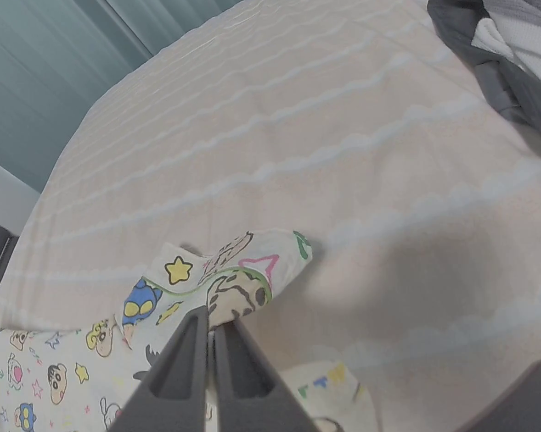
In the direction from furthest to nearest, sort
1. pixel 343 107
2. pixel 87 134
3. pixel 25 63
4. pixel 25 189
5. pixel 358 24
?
1. pixel 25 189
2. pixel 25 63
3. pixel 87 134
4. pixel 358 24
5. pixel 343 107

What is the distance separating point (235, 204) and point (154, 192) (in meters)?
0.129

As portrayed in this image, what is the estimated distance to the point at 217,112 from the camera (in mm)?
306

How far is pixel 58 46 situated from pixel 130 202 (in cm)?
128.3

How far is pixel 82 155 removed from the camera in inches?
19.58

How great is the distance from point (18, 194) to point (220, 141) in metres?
2.250

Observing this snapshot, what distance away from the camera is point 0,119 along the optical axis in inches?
33.11

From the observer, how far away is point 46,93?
2.858 ft

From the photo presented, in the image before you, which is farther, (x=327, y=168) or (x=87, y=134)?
(x=87, y=134)

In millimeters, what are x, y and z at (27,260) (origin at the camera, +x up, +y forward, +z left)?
(-120, 342, 509)

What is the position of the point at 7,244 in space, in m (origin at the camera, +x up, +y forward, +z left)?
(-0.308, 1.106, 1.958)

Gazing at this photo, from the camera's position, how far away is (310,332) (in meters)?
0.140

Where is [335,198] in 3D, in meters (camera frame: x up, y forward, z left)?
(0.012, 0.181, -0.049)

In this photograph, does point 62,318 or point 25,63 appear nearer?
point 62,318

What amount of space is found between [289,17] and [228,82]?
8.72 inches

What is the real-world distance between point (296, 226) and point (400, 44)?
0.247m

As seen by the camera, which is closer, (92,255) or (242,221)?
(242,221)

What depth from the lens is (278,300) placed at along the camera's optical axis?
0.515 feet

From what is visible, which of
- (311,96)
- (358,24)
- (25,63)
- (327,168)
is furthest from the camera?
(25,63)

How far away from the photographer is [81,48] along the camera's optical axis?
76.6cm

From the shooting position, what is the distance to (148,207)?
26.1cm

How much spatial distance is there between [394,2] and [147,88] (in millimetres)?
601

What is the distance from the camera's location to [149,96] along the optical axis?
1.627 feet
